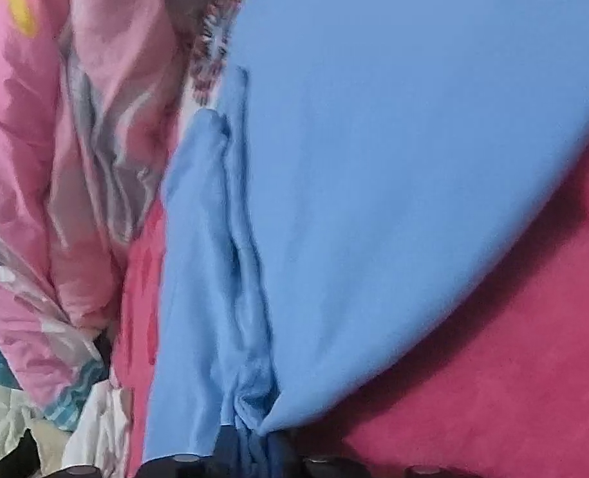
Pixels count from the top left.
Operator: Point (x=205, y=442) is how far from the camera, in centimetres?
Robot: 16.8 centimetres
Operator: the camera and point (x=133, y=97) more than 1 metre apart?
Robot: no
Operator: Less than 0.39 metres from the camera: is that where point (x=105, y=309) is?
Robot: no
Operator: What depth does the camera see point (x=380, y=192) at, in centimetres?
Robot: 13.7 centimetres
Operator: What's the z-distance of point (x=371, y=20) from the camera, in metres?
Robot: 0.162 metres
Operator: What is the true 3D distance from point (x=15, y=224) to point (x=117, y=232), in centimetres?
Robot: 13.8 centimetres
